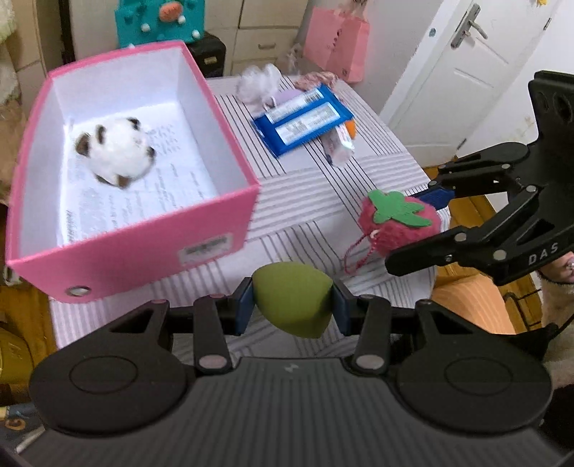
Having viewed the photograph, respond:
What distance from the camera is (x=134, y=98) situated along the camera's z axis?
32.1 centimetres

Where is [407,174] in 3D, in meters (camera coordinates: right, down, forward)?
(0.204, -0.081, 0.426)

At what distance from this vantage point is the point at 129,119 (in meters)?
0.245

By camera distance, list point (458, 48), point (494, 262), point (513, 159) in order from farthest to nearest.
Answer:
point (458, 48) → point (513, 159) → point (494, 262)

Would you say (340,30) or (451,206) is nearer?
(340,30)

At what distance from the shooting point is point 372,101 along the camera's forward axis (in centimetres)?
94.9

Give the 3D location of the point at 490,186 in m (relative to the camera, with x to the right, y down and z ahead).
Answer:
(0.153, -0.027, 0.160)

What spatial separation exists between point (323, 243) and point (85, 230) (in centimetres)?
27.2

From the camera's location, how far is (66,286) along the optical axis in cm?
15.5

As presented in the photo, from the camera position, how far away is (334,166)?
0.384m

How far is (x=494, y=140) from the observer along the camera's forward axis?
4.150 ft

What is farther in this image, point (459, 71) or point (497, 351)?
point (459, 71)

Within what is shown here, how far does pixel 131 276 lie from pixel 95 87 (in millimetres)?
280

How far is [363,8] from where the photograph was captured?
0.746m

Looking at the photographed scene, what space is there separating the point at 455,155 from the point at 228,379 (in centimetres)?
197.0

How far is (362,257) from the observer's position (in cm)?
31.0

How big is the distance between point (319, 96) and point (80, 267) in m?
0.370

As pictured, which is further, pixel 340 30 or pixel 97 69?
pixel 340 30

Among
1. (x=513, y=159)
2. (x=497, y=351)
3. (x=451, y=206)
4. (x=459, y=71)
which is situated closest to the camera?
(x=497, y=351)

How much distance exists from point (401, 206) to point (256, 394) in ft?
0.498

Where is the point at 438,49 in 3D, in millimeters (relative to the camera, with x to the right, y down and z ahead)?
(532, -613, 699)

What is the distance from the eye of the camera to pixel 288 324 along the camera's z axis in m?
0.129

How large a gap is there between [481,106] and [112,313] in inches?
68.02
